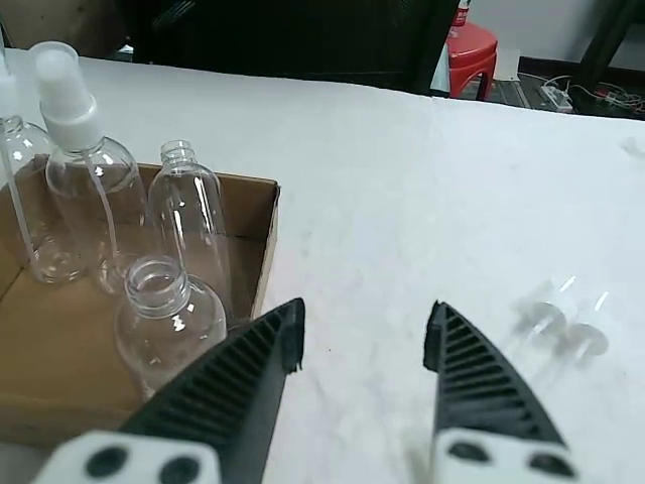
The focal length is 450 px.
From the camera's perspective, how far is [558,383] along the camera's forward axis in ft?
0.93

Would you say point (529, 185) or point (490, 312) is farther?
point (529, 185)

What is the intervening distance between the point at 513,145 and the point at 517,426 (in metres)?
0.44

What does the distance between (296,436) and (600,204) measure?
346 millimetres

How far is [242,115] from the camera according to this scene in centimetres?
45.0

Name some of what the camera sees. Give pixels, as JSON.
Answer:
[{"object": "box", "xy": [267, 243]}, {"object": "capped bottle", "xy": [86, 182]}]

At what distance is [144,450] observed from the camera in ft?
0.24

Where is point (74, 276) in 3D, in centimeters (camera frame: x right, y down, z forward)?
(-16.2, 2.2, 28.8)

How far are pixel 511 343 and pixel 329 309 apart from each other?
122mm

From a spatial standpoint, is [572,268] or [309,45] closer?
[572,268]

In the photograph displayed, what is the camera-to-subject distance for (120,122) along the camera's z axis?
41.8 centimetres

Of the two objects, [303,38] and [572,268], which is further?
[303,38]

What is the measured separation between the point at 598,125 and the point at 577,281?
0.26m

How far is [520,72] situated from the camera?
7.480ft

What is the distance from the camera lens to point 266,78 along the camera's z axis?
1.642 ft

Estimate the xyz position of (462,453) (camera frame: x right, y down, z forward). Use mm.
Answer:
(21, 34, 74)

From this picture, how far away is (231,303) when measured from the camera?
0.960 ft

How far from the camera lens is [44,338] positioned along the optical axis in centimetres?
26.1
